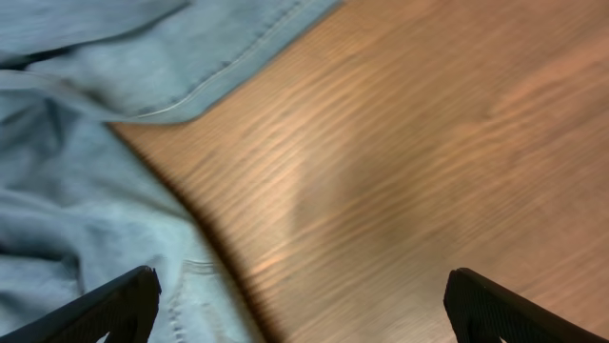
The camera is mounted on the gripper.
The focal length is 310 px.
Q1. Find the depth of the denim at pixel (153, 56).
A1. 32.4 cm.

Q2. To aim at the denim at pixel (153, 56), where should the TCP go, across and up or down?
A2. Left: 15.8 cm, up: 4.6 cm.

